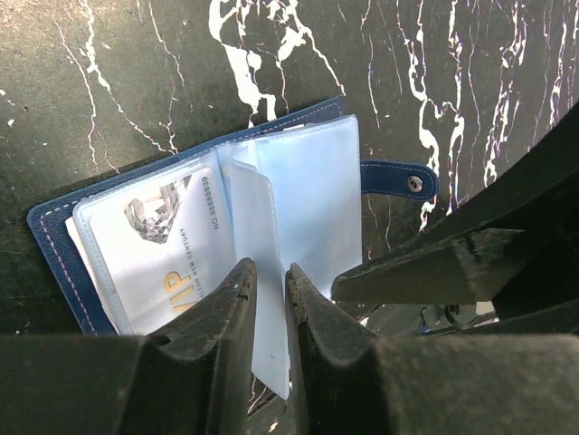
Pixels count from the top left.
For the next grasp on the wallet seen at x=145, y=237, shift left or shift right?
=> Going by the photo, left.
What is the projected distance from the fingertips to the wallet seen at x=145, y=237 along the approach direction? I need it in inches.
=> 0.4 inches.
